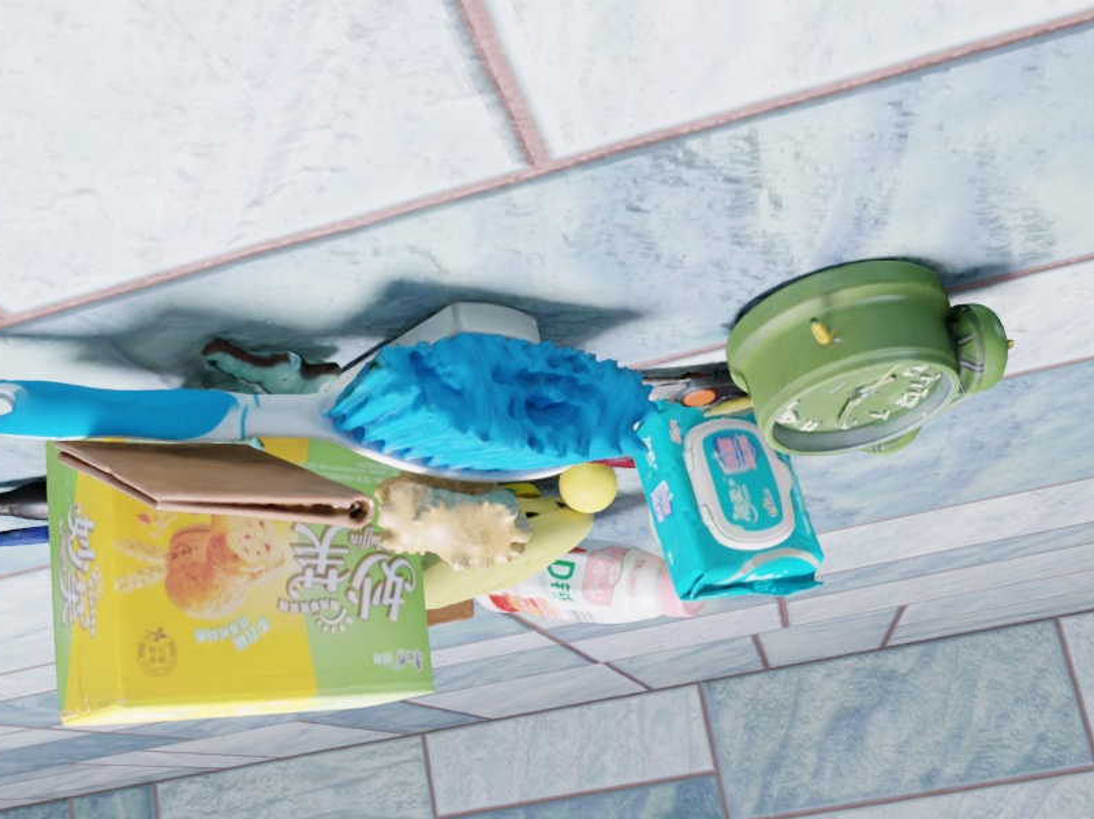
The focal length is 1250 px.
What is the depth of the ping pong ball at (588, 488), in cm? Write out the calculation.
Opposite edges: (558, 488), (618, 488)
Real span ≈ 4.1 cm
Apparent span = 618 − 558 = 60 px
Depth = focal length × real span / apparent span = 1250 × 4.1 / 60 = 85.4 cm
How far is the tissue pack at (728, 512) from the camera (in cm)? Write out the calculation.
Opposite edges: (697, 408), (697, 600)
Real span ≈ 12.0 cm
Apparent span = 600 − 408 = 192 px
Depth = focal length × real span / apparent span = 1250 × 12.0 / 192 = 78.1 cm
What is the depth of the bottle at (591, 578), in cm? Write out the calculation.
Opposite edges: (482, 598), (698, 612)
Real span ≈ 17.1 cm
Apparent span = √((698 − 482)² + (612 − 598)²) = 216 px
Depth = focal length × real span / apparent span = 1250 × 17.1 / 216 = 99.0 cm
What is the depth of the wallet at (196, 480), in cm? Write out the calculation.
Opposite edges: (64, 464), (361, 492)
Real span ≈ 13.7 cm
Apparent span = √((361 − 64)² + (492 − 464)²) = 298 px
Depth = focal length × real span / apparent span = 1250 × 13.7 / 298 = 57.5 cm
